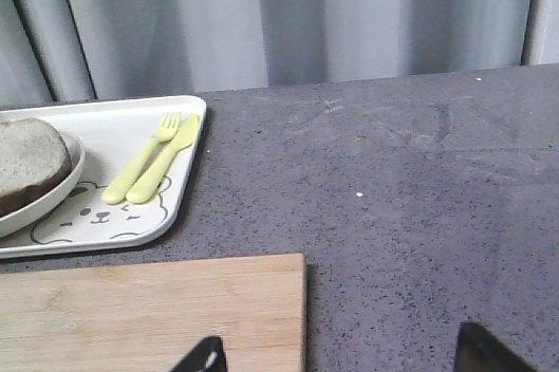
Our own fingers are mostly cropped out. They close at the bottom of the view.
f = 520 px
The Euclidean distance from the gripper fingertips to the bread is 44.4 cm.
